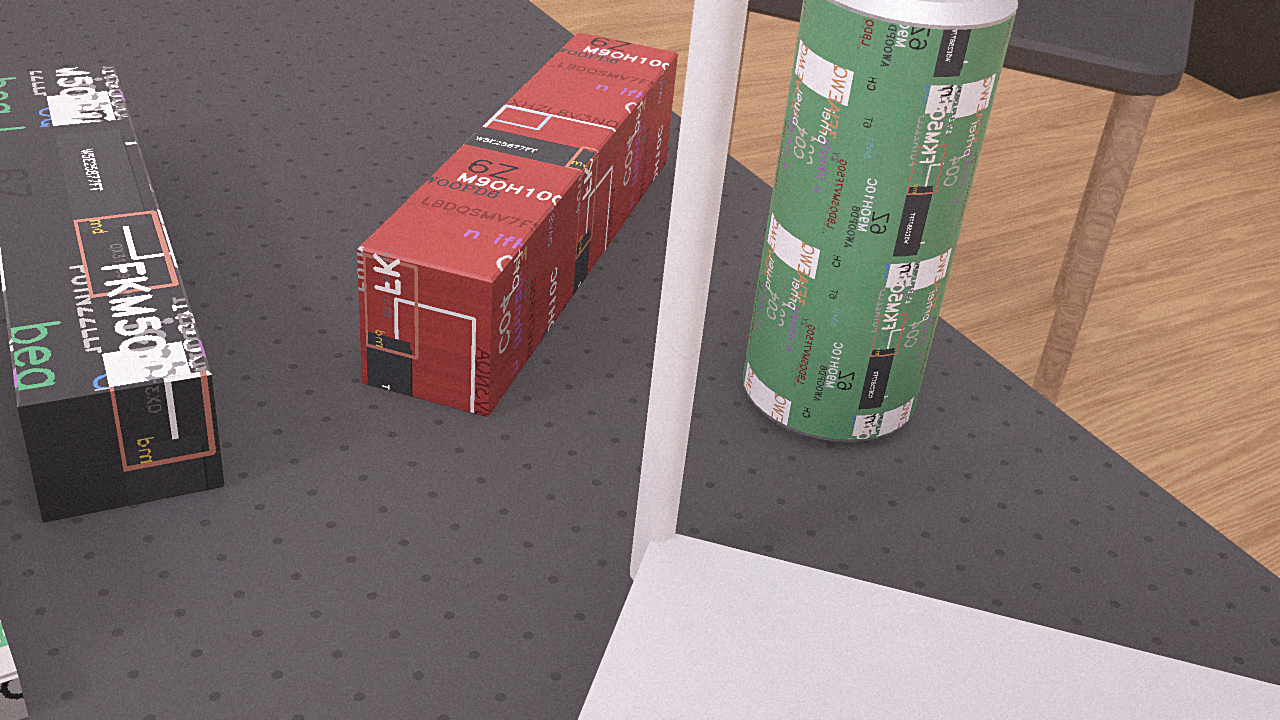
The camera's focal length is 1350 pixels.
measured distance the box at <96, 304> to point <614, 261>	178 mm
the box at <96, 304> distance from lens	356 mm
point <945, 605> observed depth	324 mm
